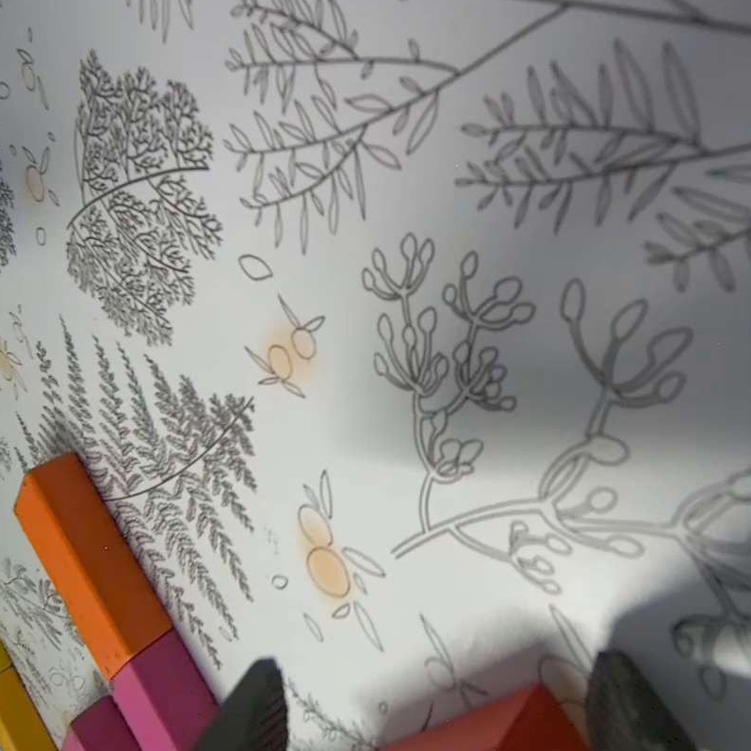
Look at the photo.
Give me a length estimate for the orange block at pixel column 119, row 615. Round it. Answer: I'd say 6 centimetres.
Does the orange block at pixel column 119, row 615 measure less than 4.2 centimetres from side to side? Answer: Yes.
